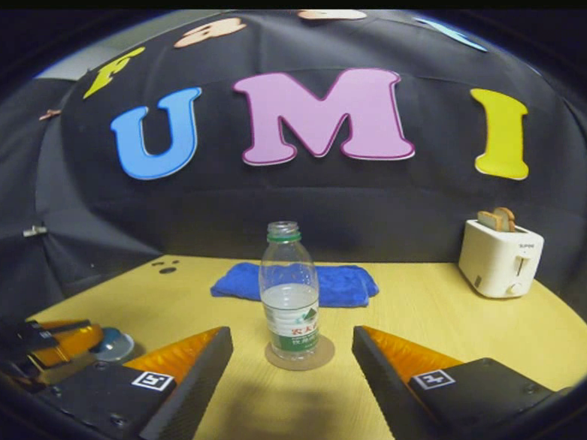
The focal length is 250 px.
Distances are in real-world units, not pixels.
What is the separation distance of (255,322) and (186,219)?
467 mm

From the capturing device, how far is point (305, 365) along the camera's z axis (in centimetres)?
26.7

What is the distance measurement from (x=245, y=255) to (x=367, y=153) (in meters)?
0.469

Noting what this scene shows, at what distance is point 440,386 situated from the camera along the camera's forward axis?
5.8 centimetres

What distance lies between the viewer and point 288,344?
0.260 m

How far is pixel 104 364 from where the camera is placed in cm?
6.3

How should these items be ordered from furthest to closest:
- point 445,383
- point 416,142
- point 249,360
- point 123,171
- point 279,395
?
point 123,171 → point 416,142 → point 249,360 → point 279,395 → point 445,383

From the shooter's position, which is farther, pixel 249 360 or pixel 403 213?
pixel 403 213

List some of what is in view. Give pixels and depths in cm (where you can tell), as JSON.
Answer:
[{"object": "lid", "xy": [116, 342]}, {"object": "water bottle", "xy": [290, 288]}, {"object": "round coaster", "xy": [312, 363], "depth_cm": 27.2}]

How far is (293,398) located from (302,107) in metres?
0.624

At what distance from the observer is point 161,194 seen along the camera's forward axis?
27.45 inches

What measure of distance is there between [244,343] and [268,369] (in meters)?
0.077

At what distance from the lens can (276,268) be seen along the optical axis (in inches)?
9.47

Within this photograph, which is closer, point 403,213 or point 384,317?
point 384,317

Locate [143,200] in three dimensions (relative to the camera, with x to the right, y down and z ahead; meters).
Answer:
(-0.493, -0.095, 0.718)

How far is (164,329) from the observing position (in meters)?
0.371

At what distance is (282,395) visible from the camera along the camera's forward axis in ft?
0.698

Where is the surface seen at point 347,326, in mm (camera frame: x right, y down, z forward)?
(91, 191, 360)
